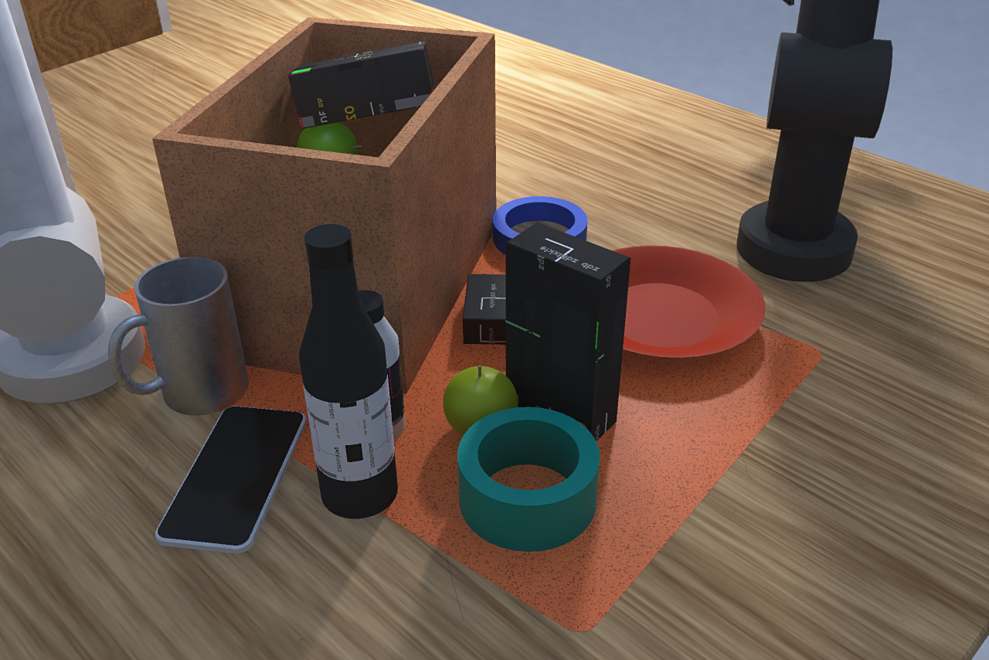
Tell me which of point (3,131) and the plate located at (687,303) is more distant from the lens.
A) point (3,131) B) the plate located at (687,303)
B)
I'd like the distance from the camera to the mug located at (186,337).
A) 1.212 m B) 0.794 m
B)
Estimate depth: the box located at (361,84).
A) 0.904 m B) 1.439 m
A)
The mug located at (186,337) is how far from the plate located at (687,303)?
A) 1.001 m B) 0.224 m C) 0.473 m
C)
